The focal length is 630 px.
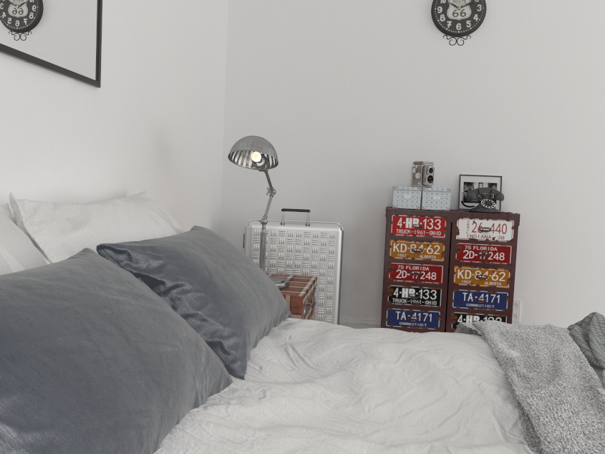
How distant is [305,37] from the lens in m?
4.02

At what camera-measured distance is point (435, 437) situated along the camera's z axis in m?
1.40

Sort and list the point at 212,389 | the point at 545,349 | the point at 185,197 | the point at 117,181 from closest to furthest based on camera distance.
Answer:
the point at 212,389
the point at 545,349
the point at 117,181
the point at 185,197

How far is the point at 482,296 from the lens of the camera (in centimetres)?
371

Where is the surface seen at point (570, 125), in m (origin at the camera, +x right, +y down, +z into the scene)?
(1.61, -0.61, 3.87)

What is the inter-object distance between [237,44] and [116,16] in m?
1.75

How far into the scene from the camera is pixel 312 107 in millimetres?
4045

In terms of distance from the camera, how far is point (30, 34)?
1808mm

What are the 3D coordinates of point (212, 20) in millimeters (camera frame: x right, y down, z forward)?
(-530, -1213, 3725)

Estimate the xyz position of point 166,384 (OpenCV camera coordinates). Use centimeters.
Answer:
(-23, 27, 109)

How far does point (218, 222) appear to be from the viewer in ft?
13.5

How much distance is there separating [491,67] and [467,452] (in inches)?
124

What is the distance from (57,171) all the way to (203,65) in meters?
1.76

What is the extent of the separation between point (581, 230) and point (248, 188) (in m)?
2.08

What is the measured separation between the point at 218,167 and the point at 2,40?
2391 millimetres

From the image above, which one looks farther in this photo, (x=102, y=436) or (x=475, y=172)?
(x=475, y=172)

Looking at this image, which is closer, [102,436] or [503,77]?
[102,436]

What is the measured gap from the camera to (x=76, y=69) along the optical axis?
2094 mm

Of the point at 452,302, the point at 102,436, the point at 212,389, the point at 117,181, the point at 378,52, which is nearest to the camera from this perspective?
the point at 102,436

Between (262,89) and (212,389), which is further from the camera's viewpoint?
(262,89)

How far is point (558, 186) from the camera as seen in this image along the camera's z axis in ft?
12.8

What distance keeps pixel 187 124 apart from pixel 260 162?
0.65 metres

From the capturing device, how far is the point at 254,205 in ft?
13.5
